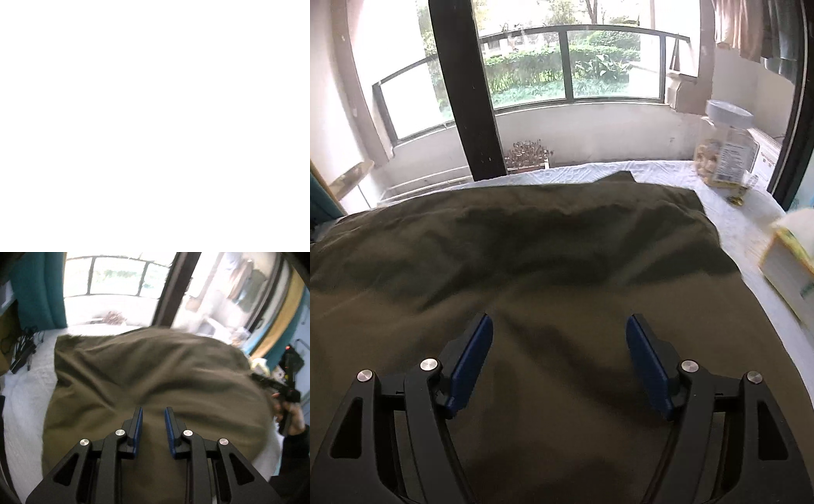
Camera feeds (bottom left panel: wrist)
The distance separating the large olive-green garment @ (155, 372) and the spot at pixel (101, 299) is roughly 160.8cm.
From the camera's viewpoint, the closer of the large olive-green garment @ (155, 372) and the spot at pixel (197, 285) is the large olive-green garment @ (155, 372).
The spot at pixel (72, 312) is farther from the camera than the spot at pixel (224, 420) by 98.9cm.
The additional distance from the camera to the spot at pixel (101, 299), beyond the spot at pixel (77, 370), is 106.1cm.
